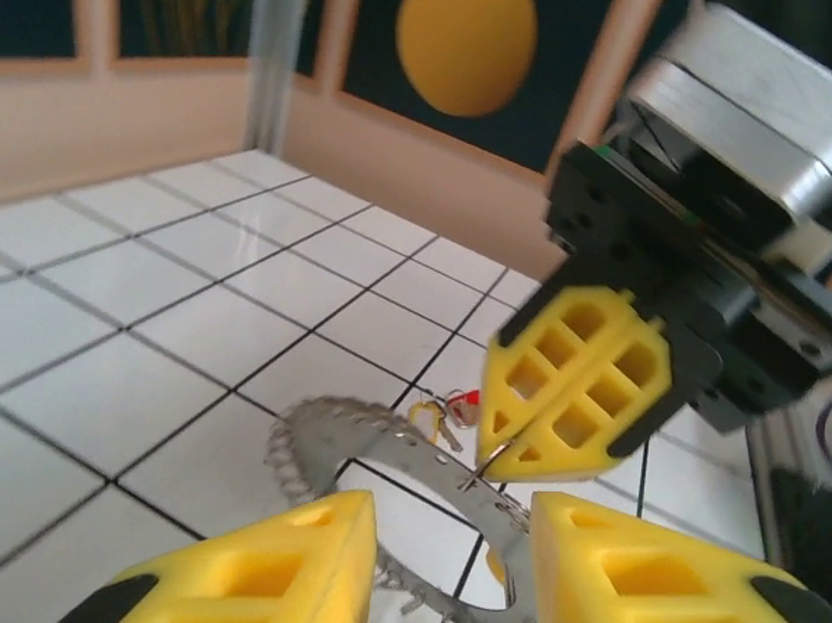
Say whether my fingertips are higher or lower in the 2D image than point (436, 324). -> Lower.
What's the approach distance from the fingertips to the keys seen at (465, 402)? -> About 306 mm.
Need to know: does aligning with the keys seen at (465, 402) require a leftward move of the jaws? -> Nope
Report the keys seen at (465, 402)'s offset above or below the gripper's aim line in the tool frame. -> Down: 193 mm.
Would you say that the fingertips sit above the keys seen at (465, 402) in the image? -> Nope.
